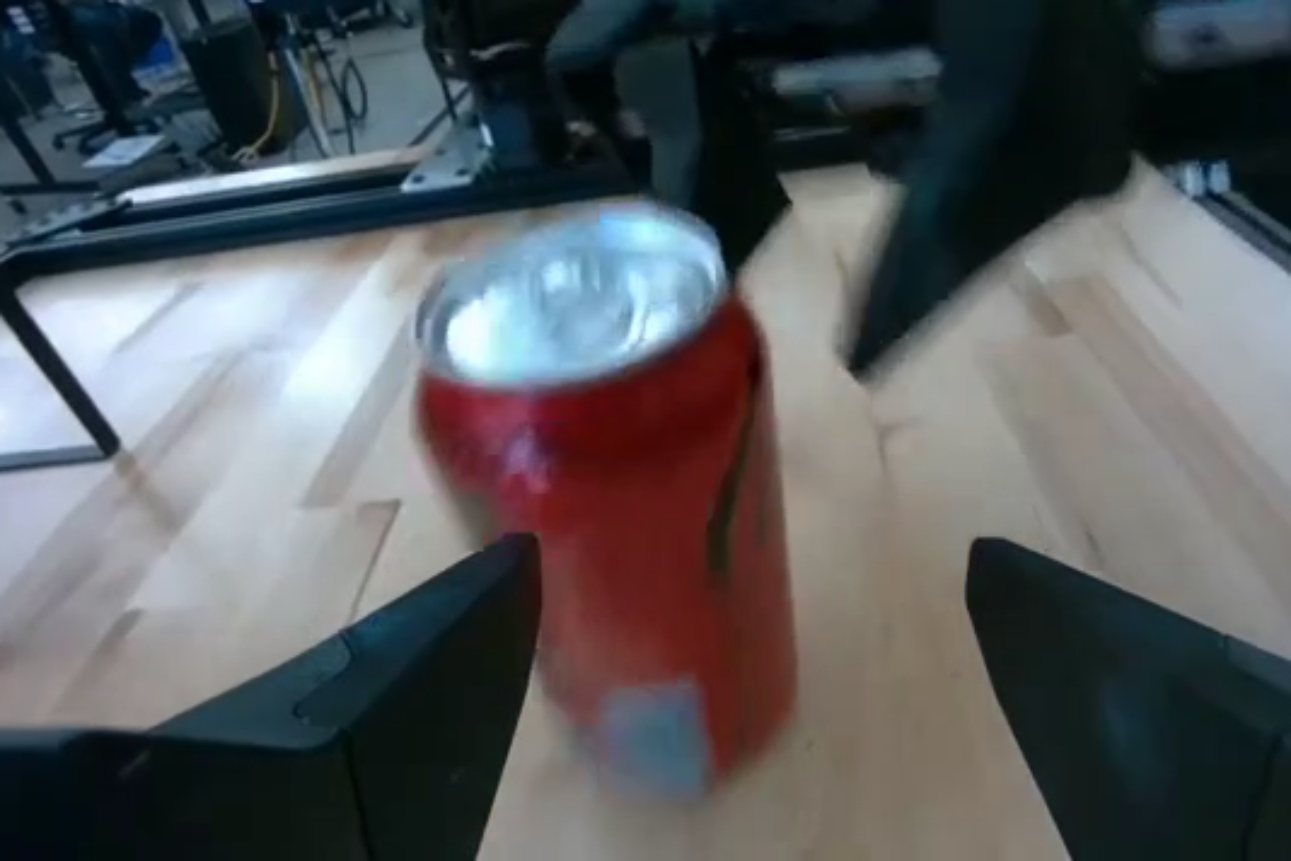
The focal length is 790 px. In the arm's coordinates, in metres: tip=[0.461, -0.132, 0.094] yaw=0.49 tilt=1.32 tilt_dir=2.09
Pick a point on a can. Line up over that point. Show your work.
Can: at (605, 484)
Where the gripper would land: below the picture
Gap right in the picture: about -0.022 m
Gap up in the picture: about 0.015 m
Picture right, in the arm's axes = (cos(yaw), sin(yaw)) = (cos(0.49), sin(0.49)) = (0.882, 0.471)
Picture up, in the arm's axes = (-sin(yaw), cos(yaw)) = (-0.471, 0.882)
Move = gap right * picture right + gap up * picture up = -0.022 * (0.882, 0.471) + 0.015 * (-0.471, 0.882) = (-0.026, 0.003) m
Target = tip + move = (0.461, -0.132) + (-0.026, 0.003) = (0.435, -0.129) m
Distance to move = sqrt((-0.026)^2 + 0.003^2) = 0.026 m
Lined up before the move (within 0.02 m)? 0.026 >= 0.02, so no
